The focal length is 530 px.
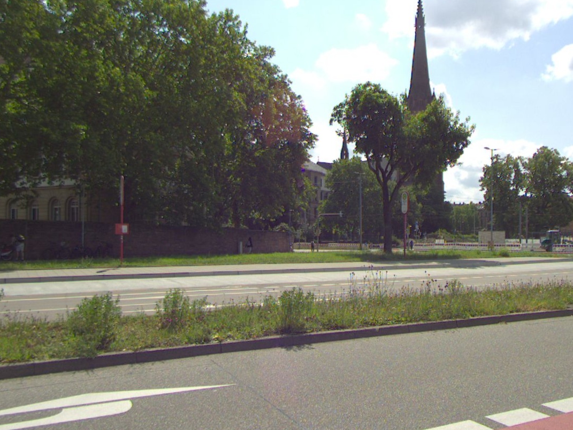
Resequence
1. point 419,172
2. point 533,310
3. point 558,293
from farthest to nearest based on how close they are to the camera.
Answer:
point 419,172, point 558,293, point 533,310

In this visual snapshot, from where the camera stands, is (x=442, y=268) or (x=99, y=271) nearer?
(x=99, y=271)

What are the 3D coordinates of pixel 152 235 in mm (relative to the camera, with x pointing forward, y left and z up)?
(39164, 9850, -1499)

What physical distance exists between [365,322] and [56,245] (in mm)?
29079

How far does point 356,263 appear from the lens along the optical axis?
77.5ft

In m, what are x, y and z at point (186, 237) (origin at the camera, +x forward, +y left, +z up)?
(42.45, 7.97, -1.72)

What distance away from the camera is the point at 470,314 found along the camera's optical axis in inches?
334

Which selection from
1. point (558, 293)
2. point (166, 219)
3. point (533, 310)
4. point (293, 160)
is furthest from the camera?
point (293, 160)

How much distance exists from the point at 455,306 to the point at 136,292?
330 inches

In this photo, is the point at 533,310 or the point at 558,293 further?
the point at 558,293

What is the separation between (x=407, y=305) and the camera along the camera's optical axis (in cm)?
827

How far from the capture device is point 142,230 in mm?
38272

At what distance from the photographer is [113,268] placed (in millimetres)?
19339

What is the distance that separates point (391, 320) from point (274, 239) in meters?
48.4

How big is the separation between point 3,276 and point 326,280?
34.1ft

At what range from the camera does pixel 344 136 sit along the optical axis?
35.2 metres

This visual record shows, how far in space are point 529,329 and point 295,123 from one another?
40.4 m

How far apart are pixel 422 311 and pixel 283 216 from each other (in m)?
64.2

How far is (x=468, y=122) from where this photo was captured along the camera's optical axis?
3323 cm

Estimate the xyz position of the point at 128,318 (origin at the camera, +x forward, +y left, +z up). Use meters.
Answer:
(7.63, 2.27, -1.43)

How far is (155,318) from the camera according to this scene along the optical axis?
7.30 metres

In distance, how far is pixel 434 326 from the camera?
308 inches
